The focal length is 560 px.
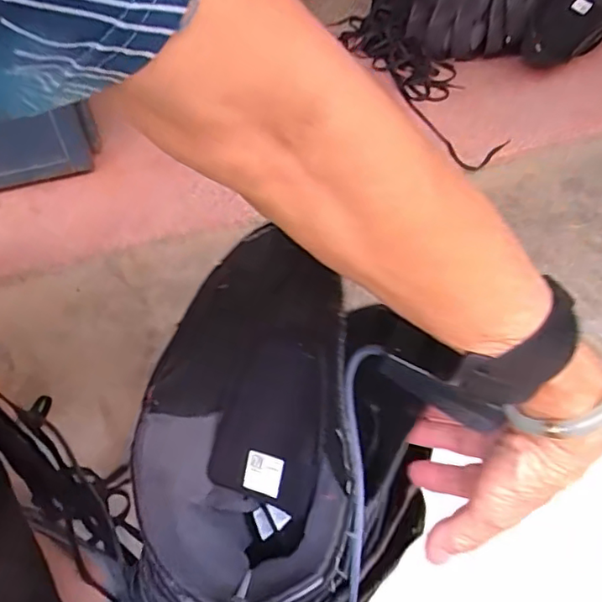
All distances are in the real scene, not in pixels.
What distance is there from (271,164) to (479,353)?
4.81 inches

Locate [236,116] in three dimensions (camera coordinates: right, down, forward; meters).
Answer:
(-0.021, -0.059, 0.177)

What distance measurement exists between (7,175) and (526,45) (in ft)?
3.105

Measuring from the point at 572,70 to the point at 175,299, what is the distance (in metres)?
0.843

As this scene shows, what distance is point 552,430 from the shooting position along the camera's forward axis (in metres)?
0.264

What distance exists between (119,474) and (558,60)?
0.986 metres

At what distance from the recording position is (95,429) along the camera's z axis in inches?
24.56

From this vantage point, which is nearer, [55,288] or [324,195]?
[324,195]

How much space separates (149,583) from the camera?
1.307 ft

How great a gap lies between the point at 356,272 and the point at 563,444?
12.9cm

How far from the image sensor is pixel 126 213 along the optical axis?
0.834 m

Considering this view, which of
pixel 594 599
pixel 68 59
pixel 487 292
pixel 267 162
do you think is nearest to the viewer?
pixel 68 59

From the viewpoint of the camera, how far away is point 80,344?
0.699 meters

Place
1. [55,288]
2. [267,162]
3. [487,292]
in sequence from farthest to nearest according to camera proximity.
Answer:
[55,288] > [487,292] > [267,162]

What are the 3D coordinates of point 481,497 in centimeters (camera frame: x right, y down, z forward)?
(9.1, 9.9, 29.8)

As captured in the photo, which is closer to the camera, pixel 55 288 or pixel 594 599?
pixel 594 599

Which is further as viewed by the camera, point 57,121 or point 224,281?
point 57,121

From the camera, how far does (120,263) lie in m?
0.769

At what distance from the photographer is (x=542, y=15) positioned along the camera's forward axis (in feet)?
3.366

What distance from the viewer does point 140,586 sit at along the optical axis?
0.401 m

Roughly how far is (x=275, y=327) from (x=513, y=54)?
3.033 feet

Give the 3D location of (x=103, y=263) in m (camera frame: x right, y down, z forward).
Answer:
(-0.275, -0.053, 0.771)

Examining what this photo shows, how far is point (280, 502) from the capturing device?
407mm
